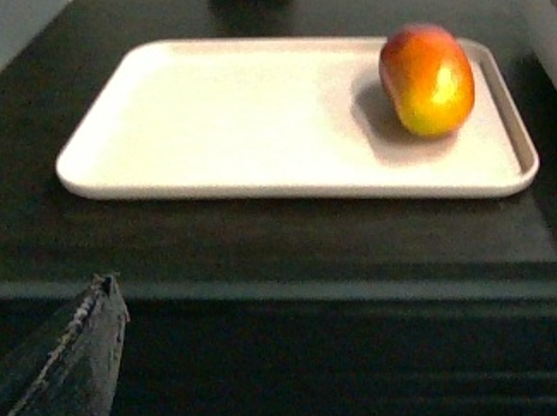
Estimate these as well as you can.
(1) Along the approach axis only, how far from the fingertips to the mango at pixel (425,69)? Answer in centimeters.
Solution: Around 34 cm forward.
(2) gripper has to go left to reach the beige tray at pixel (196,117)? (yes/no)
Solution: Yes.
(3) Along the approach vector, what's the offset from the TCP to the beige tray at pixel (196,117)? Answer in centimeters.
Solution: I'd say 37 cm.
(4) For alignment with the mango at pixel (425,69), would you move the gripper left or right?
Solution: Right, no doubt.
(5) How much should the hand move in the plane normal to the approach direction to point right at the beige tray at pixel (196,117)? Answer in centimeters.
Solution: It's 11 cm left and 17 cm down in the gripper's frame.
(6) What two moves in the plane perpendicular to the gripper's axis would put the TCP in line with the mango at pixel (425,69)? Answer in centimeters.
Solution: To center the mango at pixel (425,69) on the tool axis, the gripper moves 5 cm right and 12 cm down.
